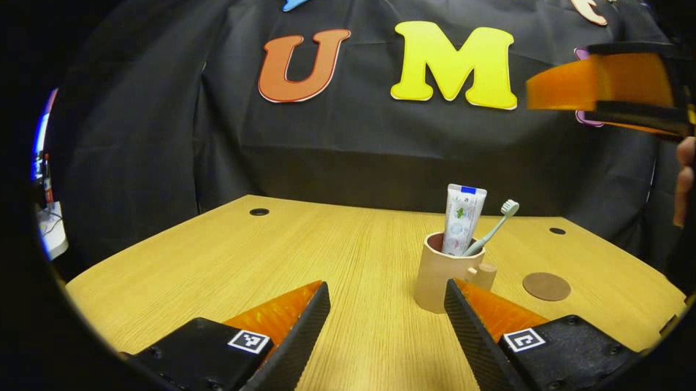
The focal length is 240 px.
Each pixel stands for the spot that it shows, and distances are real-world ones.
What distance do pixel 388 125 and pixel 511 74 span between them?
0.399 metres

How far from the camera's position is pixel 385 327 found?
0.688 ft

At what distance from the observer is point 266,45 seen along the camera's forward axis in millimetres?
604

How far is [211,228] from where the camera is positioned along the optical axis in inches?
17.02

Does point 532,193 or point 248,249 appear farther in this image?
point 532,193

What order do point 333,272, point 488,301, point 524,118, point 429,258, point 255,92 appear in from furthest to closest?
point 255,92, point 524,118, point 333,272, point 429,258, point 488,301

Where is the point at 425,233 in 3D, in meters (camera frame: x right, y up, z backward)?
(0.163, -0.093, -0.472)

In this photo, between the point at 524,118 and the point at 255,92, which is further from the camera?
the point at 255,92

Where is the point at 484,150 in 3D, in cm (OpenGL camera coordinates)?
(35.0, 13.4, -52.0)

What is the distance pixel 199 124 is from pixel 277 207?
1.479 feet

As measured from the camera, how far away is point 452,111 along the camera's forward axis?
523mm

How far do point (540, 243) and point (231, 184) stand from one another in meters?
0.896

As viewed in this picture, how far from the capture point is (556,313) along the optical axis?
16.7cm

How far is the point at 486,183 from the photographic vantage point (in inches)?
21.48

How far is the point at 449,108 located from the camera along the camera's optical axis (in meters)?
0.524

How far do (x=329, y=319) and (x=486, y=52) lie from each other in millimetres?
759

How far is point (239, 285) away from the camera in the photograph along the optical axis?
0.877ft

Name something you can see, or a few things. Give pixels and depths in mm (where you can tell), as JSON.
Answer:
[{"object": "round brown coaster", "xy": [547, 286], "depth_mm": 226}, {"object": "wooden desk", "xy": [276, 258], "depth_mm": 347}, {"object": "white toothpaste tube", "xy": [464, 218], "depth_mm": 232}, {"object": "toothbrush", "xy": [497, 226]}, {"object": "beige cup", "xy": [445, 276]}]
